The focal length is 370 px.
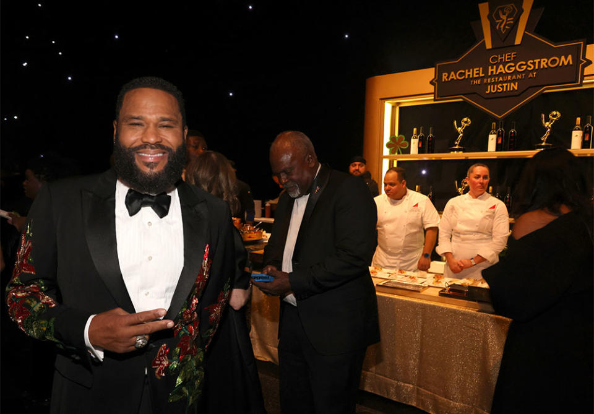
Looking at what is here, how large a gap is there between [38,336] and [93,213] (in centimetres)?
33

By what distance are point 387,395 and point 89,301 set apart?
2.13m

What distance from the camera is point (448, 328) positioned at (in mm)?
2182

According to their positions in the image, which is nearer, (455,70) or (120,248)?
(120,248)

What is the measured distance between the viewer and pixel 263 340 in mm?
3023

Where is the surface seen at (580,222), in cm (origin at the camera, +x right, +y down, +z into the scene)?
(97, 5, 127)

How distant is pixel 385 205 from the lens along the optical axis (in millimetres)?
3893

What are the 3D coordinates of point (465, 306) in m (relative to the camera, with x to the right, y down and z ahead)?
(0.99, 0.58, 2.18)

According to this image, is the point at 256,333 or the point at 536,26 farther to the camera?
the point at 536,26

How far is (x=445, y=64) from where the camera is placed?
4379 mm

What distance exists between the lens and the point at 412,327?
2307mm

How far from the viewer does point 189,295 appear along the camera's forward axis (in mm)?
1042

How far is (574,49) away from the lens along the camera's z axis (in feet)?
12.0

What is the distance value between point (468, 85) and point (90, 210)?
173 inches

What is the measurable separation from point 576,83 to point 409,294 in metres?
2.98

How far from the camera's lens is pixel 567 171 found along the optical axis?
4.28ft

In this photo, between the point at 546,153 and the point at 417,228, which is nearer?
the point at 546,153

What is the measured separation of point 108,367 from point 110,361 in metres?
0.02

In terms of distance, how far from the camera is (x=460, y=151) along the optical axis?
4.64 metres

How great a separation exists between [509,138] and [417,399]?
11.0 ft

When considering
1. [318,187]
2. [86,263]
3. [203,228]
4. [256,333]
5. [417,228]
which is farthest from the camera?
[417,228]

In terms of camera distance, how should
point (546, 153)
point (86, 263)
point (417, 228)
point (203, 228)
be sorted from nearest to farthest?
point (86, 263), point (203, 228), point (546, 153), point (417, 228)

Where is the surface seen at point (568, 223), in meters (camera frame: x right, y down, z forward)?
(0.93, 0.06, 1.27)
